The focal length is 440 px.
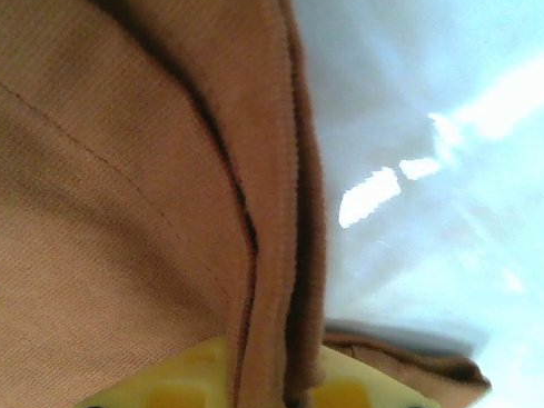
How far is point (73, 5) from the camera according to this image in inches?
2.49

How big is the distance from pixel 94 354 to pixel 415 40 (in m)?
0.089

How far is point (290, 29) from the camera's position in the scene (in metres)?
0.063

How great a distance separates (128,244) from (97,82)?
0.031m

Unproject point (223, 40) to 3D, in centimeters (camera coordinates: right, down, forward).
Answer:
(-0.7, -2.4, 6.3)

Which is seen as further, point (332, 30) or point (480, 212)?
point (480, 212)

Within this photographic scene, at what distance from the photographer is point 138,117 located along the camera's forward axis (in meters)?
0.072

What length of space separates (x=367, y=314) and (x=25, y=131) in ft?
0.256

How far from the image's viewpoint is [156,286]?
8.9 centimetres

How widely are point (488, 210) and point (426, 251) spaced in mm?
14

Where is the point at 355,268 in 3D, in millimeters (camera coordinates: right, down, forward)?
(17, 13, 92)

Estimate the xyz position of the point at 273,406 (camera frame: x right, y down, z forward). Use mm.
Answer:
(0, 29, 63)

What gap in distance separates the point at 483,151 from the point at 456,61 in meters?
0.018

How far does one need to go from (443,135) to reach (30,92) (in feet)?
0.231

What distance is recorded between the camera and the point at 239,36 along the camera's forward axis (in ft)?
0.204

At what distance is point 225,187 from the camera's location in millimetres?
71

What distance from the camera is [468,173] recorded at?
0.083m

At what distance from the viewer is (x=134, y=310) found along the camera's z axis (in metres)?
0.091

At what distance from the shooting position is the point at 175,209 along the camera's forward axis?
79 mm

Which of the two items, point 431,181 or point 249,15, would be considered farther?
point 431,181
